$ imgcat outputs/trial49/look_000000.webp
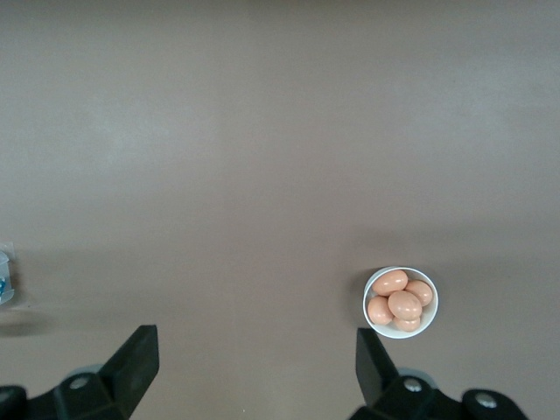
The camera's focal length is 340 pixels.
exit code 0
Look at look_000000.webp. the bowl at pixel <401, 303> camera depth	509 millimetres
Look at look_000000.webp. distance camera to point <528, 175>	544 millimetres
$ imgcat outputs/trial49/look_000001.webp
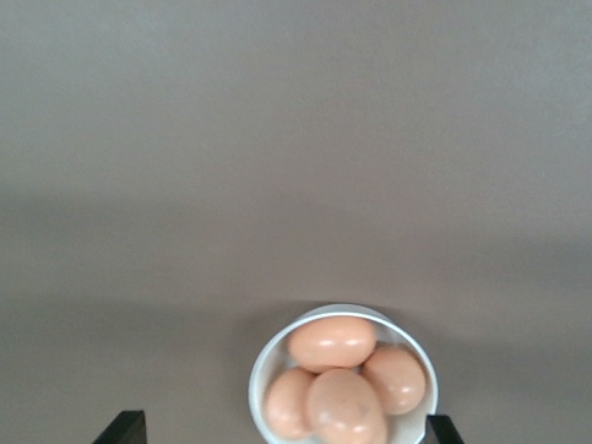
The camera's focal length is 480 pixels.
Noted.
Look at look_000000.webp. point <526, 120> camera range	533 millimetres
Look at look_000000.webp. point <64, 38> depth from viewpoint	535 millimetres
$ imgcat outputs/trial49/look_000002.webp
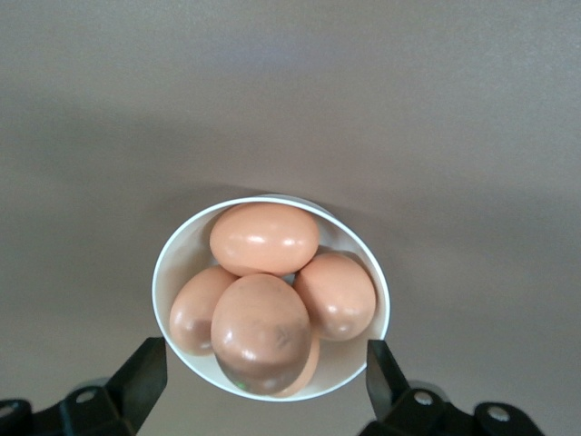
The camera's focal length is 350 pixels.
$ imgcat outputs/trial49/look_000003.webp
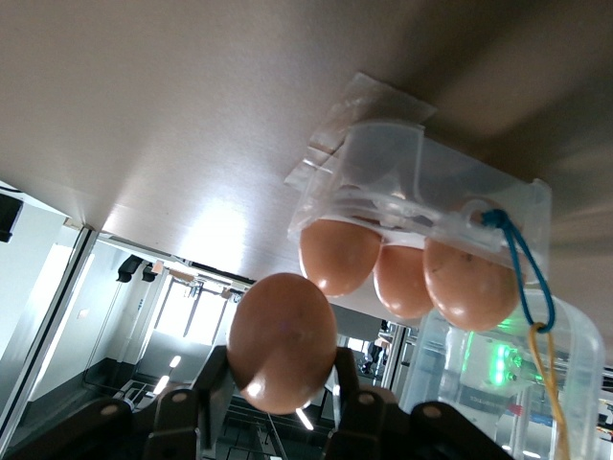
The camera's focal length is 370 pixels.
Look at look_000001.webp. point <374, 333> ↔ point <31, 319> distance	253 millimetres
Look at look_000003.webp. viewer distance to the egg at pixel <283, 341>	137 millimetres
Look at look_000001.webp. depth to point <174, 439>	366 millimetres
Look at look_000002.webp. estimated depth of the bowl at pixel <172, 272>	185 millimetres
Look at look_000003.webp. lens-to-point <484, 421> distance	209 millimetres
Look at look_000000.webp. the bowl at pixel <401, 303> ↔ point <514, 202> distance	256 millimetres
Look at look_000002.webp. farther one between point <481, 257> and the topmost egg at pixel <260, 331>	point <481, 257>
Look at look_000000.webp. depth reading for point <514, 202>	551 millimetres
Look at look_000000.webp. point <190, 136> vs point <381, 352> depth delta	426 millimetres
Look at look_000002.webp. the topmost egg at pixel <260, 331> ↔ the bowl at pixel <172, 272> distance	65 millimetres
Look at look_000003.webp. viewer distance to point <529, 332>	138 millimetres
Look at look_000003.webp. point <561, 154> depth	126 millimetres
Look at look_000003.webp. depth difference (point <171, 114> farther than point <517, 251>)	56 millimetres
